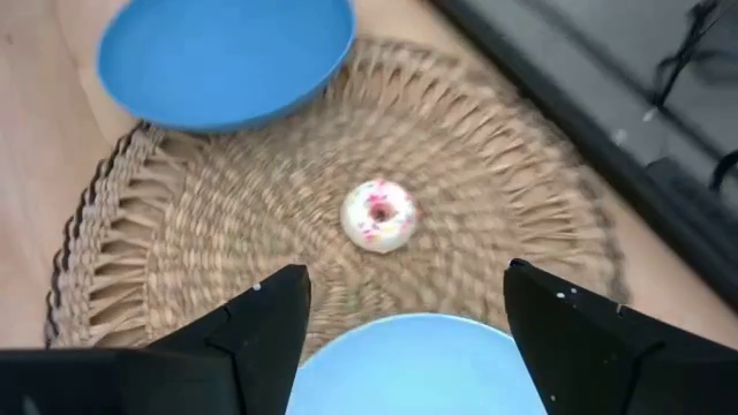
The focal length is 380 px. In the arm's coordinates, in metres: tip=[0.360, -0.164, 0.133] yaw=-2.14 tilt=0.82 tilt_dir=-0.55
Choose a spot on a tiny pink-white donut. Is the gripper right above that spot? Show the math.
Tiny pink-white donut: at (379, 216)
Spot straight below the gripper: (393, 330)
Offset right in the image ≈ -0.007 m
Offset up in the image ≈ 0.070 m
Image right, in the arm's axes = (cos(yaw), sin(yaw)) = (cos(-2.14), sin(-2.14)) = (-0.539, -0.842)
Image up, in the arm's axes = (-sin(yaw), cos(yaw)) = (0.842, -0.539)
Move = offset right × image right + offset up × image up = -0.007 × (-0.539, -0.842) + 0.070 × (0.842, -0.539) = (0.063, -0.032) m
Goal = tip + move = (0.360, -0.164) + (0.063, -0.032) = (0.423, -0.196) m
Length of the move = √(0.063² + (-0.032)²) = 0.071 m
Lined up (within 0.02 m)? 0.071 ≥ 0.02, so no
